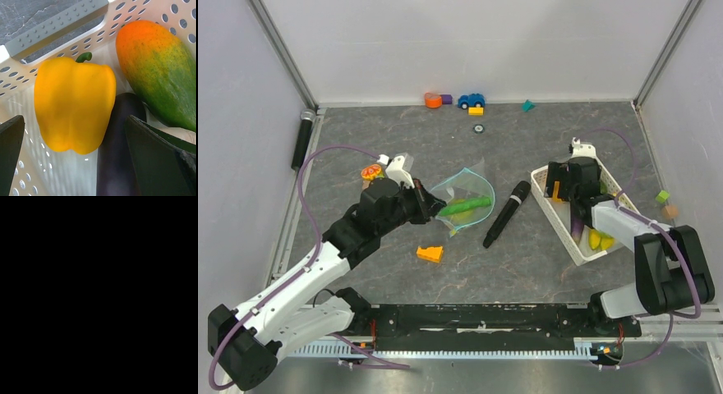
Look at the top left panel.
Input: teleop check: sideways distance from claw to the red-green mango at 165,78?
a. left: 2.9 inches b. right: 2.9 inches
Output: b
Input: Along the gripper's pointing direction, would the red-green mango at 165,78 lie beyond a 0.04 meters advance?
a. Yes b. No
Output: b
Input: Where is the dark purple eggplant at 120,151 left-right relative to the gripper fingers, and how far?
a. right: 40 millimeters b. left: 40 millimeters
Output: a
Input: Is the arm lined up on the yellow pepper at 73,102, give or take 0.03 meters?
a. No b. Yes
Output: b
